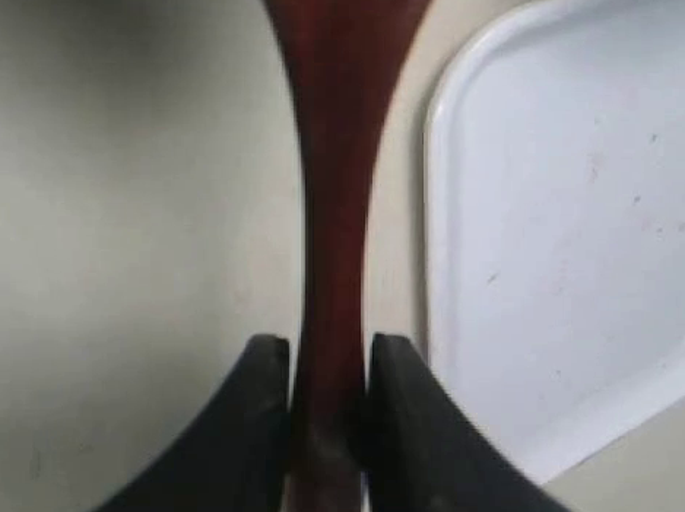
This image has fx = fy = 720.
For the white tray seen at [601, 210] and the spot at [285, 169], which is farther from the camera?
the white tray seen at [601, 210]
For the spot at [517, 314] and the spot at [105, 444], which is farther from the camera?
the spot at [517, 314]
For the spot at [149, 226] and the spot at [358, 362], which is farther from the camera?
the spot at [149, 226]
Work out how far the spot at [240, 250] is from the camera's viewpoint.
19.8 cm
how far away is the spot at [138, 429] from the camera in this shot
21.8 cm
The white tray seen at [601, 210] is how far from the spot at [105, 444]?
18.9 cm
